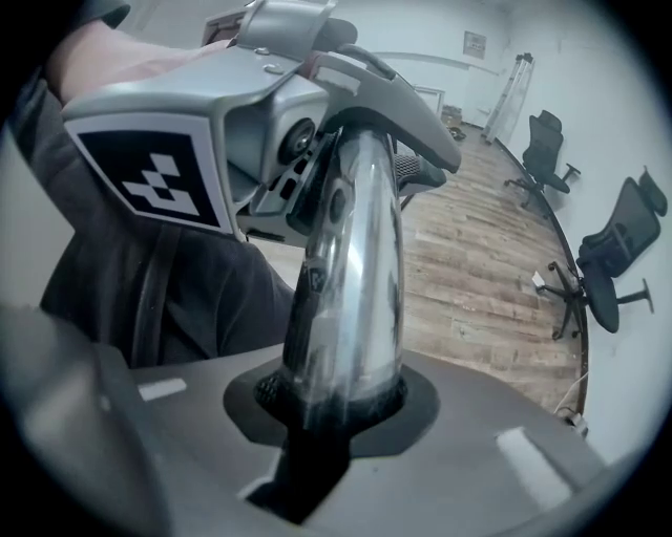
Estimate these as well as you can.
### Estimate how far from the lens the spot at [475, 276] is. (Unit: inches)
32.3

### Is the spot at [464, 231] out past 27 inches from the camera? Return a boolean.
true

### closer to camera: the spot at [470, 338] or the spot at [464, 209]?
spot at [470, 338]

